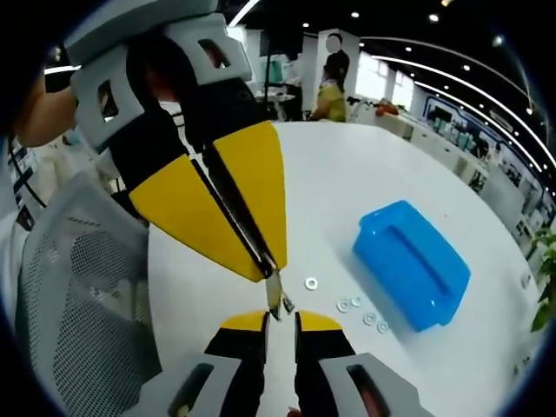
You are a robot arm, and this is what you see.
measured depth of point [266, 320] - 3.5in.
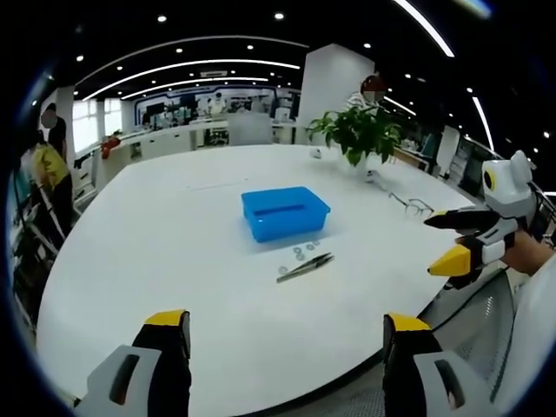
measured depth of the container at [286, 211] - 17.5in.
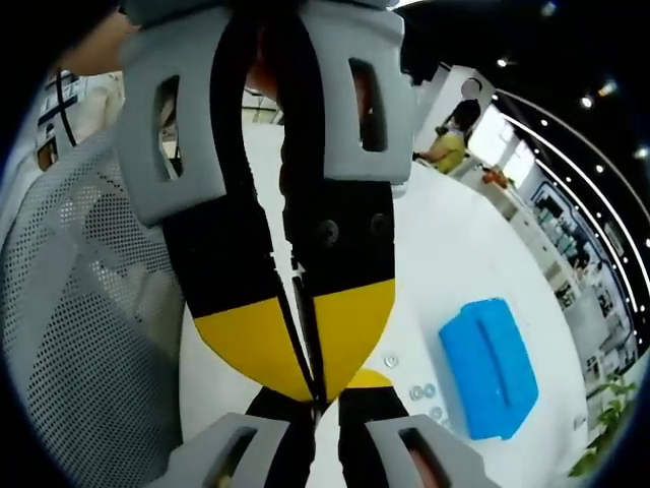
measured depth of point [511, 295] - 13.5in.
